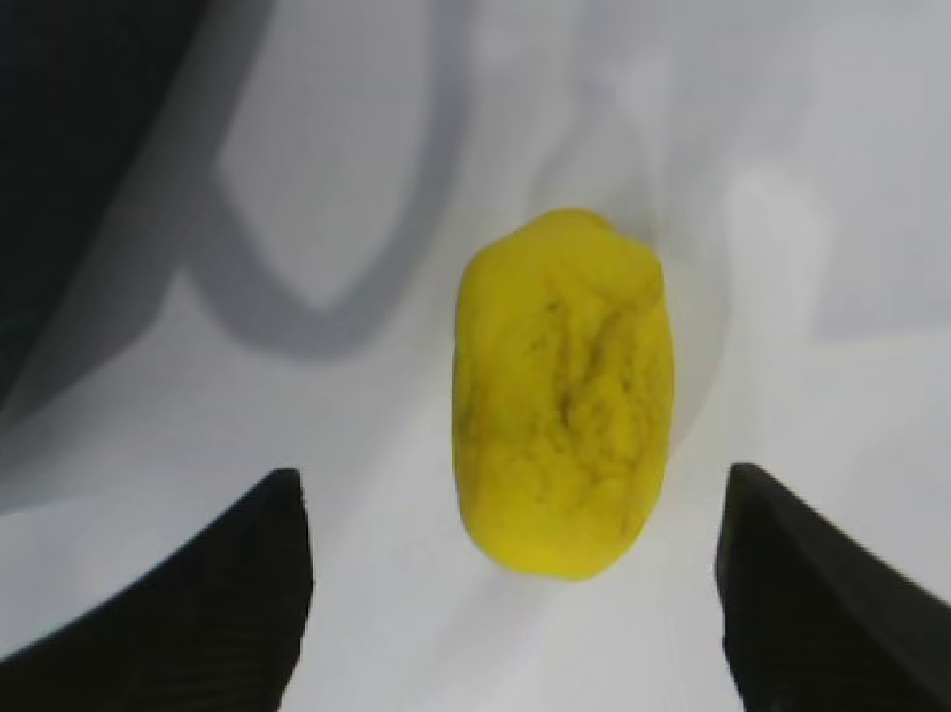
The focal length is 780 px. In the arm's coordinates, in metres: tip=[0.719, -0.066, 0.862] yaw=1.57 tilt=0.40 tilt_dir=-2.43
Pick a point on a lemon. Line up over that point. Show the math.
Lemon: pixel (562, 393)
Spot straight below the gripper: (533, 488)
Gap right in the image ≈ 0.004 m
Gap up in the image ≈ 0.016 m
Image right, in the arm's axes = (cos(yaw), sin(yaw)) = (cos(1.57), sin(1.57)) = (0.001, 1.000)
Image up, in the arm's axes = (-sin(yaw), cos(yaw)) = (-1.000, 0.001)
Move = gap right × image right + gap up × image up = 0.004 × (0.001, 1.000) + 0.016 × (-1.000, 0.001) = (-0.016, 0.004) m
Goal = tip + move = (0.719, -0.066) + (-0.016, 0.004) = (0.703, -0.062) m
Distance to move = √((-0.016)² + 0.004²) = 0.016 m
Lined up before the move (within 0.02 m)? 0.016 < 0.02, so yes
